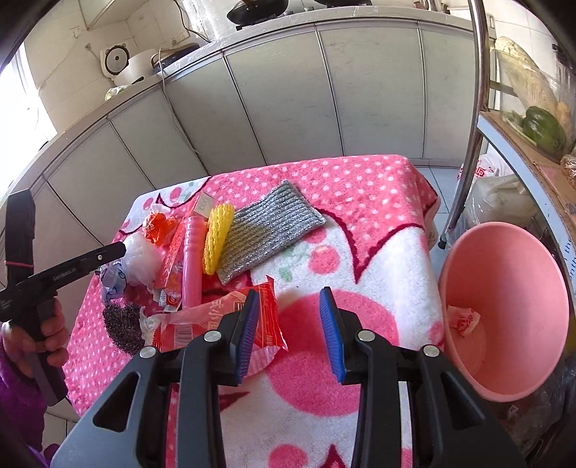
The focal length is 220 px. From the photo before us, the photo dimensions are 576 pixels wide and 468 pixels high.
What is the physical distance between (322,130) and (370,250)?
34.01 inches

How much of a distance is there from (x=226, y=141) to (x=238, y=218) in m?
0.942

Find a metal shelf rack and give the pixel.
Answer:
(478, 108)

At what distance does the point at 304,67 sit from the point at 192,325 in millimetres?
916

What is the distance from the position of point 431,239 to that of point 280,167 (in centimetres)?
27.5

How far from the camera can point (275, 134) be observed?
3.168 feet

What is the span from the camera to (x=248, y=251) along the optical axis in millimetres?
230

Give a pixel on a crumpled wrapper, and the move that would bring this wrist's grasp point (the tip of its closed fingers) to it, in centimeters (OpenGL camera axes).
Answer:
[464, 319], offset (32.8, -11.6, -16.9)

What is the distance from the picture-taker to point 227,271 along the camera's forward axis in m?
0.221

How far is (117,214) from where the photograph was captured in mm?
669

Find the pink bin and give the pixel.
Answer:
[511,310]

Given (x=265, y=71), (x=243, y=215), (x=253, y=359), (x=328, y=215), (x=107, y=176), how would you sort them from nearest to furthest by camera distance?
(x=253, y=359) < (x=328, y=215) < (x=243, y=215) < (x=107, y=176) < (x=265, y=71)

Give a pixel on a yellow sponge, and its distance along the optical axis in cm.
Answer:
[216, 238], 22.0 cm

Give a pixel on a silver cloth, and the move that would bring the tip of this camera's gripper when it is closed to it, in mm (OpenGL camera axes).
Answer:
(270,227), offset (-22, 48, -115)

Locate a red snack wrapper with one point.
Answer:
[216,320]

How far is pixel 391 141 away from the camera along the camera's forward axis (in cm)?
86.4

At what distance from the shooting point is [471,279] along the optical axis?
267mm

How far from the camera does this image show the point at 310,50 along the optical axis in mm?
615

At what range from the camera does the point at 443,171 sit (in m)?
0.875

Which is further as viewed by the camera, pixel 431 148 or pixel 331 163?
pixel 431 148

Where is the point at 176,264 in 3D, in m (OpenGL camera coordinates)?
(-0.123, -0.030, -0.221)

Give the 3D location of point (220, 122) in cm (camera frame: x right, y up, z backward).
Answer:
(-33.7, 56.4, -94.7)

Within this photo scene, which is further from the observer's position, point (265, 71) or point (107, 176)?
point (265, 71)
